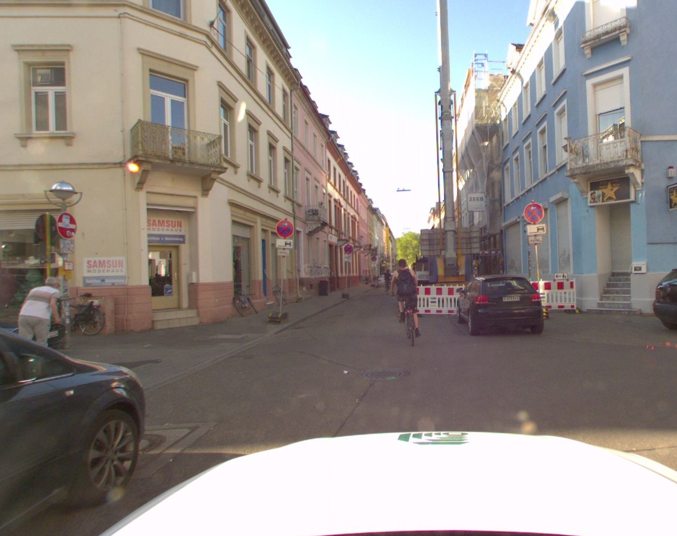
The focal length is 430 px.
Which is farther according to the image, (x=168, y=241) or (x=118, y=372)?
(x=168, y=241)

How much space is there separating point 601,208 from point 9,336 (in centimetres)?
1436

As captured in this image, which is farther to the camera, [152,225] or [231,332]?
[152,225]

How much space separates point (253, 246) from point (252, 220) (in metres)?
1.05

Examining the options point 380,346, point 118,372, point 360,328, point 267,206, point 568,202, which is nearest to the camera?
point 118,372

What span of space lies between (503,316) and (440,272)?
12037 millimetres

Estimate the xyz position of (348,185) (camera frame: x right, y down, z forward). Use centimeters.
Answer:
(141, -860, 4613)

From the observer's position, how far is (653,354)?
19.8ft

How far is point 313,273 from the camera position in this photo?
94.3 ft

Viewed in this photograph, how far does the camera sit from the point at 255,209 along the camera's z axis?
721 inches

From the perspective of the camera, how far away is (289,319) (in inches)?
605

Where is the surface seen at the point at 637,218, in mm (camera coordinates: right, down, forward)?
(8835, -1478, 11254)

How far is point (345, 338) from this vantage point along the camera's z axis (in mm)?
10466

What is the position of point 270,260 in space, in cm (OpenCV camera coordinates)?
(-287, -34, 2041)

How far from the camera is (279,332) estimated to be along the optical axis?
1326cm

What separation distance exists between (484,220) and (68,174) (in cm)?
1962

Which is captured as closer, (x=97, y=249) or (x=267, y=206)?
(x=97, y=249)

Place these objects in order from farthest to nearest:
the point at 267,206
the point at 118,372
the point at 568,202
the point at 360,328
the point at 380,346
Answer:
the point at 267,206 > the point at 568,202 > the point at 360,328 > the point at 380,346 > the point at 118,372

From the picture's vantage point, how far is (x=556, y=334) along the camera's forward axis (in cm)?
922

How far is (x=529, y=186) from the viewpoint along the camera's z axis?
62.3 feet

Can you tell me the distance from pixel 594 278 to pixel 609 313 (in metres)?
1.26

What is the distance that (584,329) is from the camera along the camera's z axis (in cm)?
933

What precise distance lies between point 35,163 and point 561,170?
1627 cm
